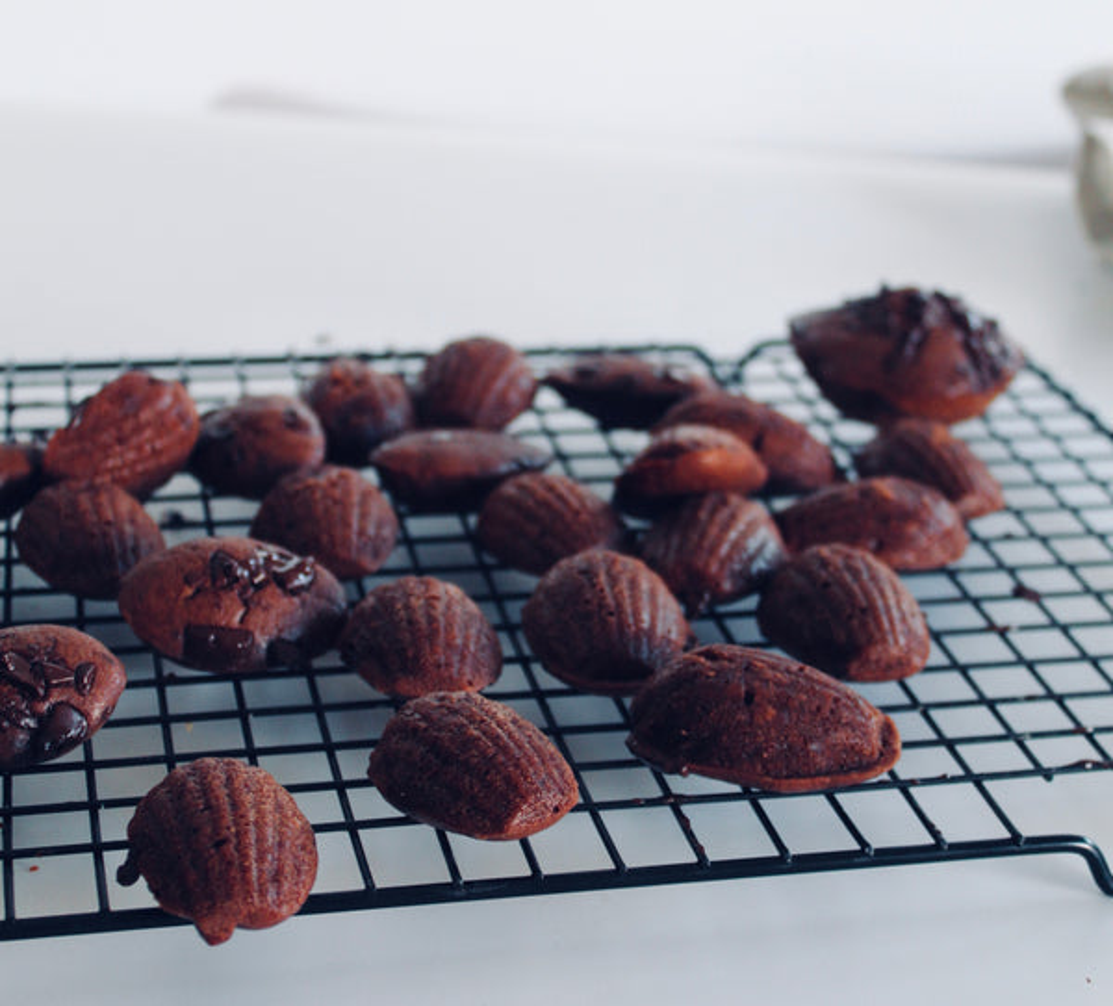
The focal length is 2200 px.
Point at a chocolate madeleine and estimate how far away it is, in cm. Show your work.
Pixel: (759, 722)
Endpoints: (633, 704), (898, 743)
Span in pixels = sqrt((898 - 633)^2 + (743 - 704)^2) = 268 px
Physical span: about 7.0 cm
Distance = focal length * physical span / span in pixels = 2200 * 7.0 / 268 = 57.5 cm
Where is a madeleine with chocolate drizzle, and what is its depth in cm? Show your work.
Pixel: (232, 606)
Endpoints: (121, 598), (344, 613)
Span in pixels = sqrt((344 - 121)^2 + (613 - 598)^2) = 224 px
Physical span: about 6.2 cm
Distance = focal length * physical span / span in pixels = 2200 * 6.2 / 224 = 60.9 cm
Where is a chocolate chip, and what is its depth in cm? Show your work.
Pixel: (217, 646)
Endpoints: (182, 644), (253, 648)
Span in pixels = sqrt((253 - 182)^2 + (648 - 644)^2) = 71 px
Physical span: about 1.9 cm
Distance = focal length * physical span / span in pixels = 2200 * 1.9 / 71 = 58.9 cm
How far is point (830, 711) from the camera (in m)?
0.577
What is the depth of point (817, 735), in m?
0.572
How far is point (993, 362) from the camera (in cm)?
78.3
